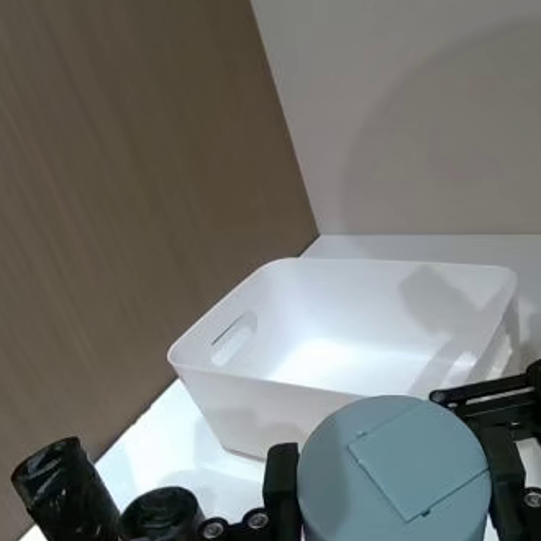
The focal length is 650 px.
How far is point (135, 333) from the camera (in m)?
0.721
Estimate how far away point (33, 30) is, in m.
0.604
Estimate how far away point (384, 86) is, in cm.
84.7
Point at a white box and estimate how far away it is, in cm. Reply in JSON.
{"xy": [309, 336], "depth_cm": 75.5}
